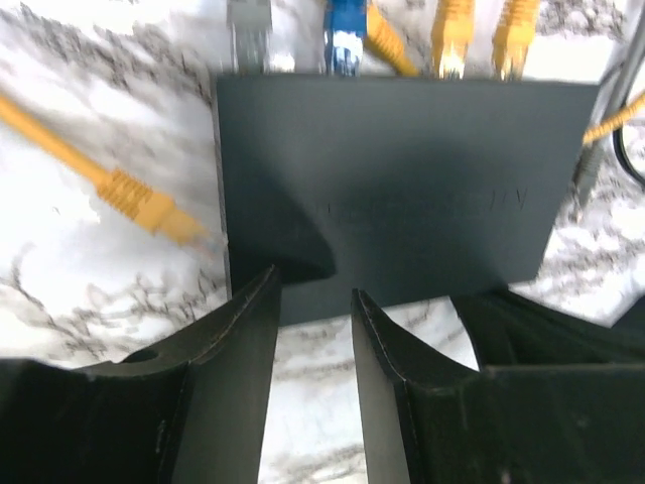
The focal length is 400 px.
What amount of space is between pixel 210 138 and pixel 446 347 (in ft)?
0.62

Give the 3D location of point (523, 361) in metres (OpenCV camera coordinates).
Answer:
(0.093, 0.054, 0.183)

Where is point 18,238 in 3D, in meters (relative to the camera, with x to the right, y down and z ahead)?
(-0.110, -0.003, 0.140)

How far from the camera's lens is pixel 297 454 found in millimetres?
241

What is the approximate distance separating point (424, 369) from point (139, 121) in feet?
0.41

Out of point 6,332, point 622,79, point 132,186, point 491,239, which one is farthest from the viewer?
point 622,79

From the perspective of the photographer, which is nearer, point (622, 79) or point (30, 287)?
point (30, 287)

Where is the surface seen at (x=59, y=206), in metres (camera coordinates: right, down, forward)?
(-0.095, -0.015, 0.140)

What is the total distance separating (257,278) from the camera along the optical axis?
0.431 feet

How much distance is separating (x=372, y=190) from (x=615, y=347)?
11.7 cm

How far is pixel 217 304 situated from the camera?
0.18 metres

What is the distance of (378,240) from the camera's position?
0.531 feet

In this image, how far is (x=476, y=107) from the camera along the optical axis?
151 millimetres

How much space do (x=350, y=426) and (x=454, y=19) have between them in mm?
224

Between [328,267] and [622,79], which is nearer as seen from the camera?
[328,267]

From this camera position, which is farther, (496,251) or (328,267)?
(496,251)

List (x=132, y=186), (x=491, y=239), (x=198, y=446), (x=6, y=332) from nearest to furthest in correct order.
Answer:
(x=198, y=446) → (x=132, y=186) → (x=6, y=332) → (x=491, y=239)

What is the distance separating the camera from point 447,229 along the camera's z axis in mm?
172

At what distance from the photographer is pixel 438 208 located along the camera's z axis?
165 millimetres

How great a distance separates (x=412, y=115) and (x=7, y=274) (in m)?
0.16

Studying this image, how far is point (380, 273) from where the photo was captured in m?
0.17

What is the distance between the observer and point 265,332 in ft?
0.39

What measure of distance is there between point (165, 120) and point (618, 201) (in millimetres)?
271
